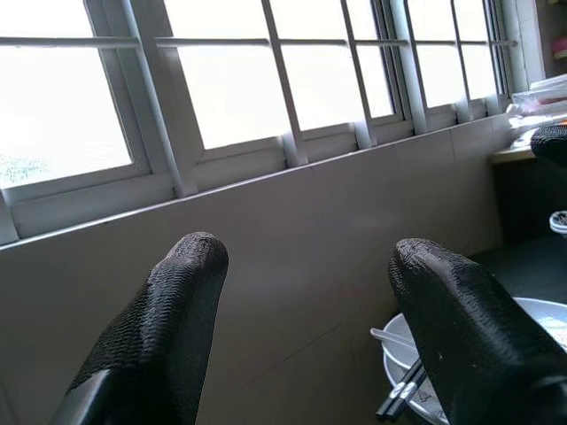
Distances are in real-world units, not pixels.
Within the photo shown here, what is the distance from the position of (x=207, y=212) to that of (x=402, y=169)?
38.6cm

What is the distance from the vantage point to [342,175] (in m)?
0.534

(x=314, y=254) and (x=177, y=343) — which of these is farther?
(x=314, y=254)

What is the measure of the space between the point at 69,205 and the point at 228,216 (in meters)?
0.169

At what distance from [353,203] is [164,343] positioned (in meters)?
0.501

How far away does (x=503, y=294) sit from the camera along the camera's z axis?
0.221ft

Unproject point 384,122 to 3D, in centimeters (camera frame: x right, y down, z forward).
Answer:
(21.4, -19.3, 77.7)

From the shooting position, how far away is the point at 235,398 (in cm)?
40.0

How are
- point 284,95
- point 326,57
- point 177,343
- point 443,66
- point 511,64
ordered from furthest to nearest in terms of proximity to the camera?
point 511,64, point 443,66, point 326,57, point 284,95, point 177,343

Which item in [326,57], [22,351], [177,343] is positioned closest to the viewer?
[177,343]

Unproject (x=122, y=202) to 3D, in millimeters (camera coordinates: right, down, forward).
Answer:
(-189, -11, 416)

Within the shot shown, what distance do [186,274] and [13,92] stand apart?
1.421ft

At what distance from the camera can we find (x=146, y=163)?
453mm

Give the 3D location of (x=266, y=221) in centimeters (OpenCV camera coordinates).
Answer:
(-2.4, 1.2, 43.5)

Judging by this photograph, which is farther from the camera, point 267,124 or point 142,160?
point 267,124

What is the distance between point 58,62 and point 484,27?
1090 mm

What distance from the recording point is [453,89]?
3.019ft

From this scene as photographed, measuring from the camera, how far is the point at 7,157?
37.4cm

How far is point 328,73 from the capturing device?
66.6 centimetres

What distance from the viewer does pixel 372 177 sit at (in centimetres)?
57.7

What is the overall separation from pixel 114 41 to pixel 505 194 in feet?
2.769

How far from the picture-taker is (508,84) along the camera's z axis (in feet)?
3.625

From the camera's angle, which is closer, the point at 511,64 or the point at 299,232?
the point at 299,232
